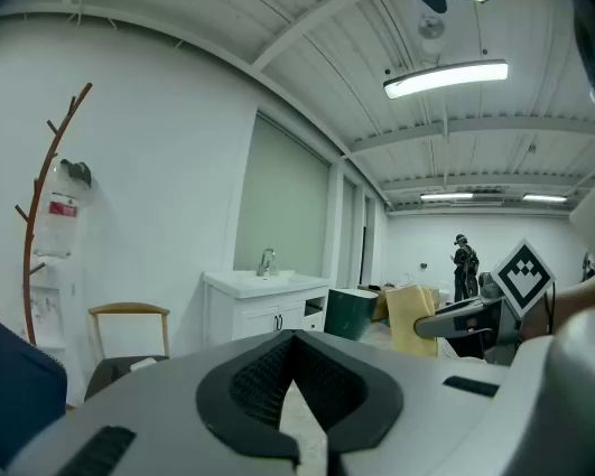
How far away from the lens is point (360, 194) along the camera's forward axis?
11.802 ft

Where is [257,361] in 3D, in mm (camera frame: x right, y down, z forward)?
(-19, 58, 67)

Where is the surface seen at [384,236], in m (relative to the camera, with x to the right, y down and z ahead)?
(2.676, -0.048, 4.878)

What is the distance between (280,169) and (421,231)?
4824 mm

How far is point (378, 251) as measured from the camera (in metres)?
4.31

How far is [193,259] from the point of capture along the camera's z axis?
1.10 metres

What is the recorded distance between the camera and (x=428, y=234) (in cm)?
441.8

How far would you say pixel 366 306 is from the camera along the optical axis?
1793 millimetres

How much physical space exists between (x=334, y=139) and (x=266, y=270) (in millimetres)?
2179

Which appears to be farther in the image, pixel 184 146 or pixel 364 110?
pixel 364 110

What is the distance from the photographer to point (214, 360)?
0.06m

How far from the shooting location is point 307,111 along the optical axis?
1.84m

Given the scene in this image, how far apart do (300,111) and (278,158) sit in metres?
0.70

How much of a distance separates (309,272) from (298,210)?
886mm

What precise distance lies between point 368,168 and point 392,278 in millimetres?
3429

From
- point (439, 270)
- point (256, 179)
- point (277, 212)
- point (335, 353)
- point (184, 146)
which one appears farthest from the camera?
point (439, 270)

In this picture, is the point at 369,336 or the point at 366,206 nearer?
the point at 369,336

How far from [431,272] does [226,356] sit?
19.059 feet

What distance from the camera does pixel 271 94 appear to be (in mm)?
1656

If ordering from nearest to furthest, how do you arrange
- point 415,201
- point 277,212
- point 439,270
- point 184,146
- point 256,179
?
point 184,146 < point 256,179 < point 277,212 < point 439,270 < point 415,201

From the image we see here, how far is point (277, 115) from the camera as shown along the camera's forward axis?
177.2 centimetres

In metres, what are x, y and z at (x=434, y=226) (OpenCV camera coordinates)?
(4.117, -0.370, 4.341)

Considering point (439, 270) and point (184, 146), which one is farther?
point (439, 270)
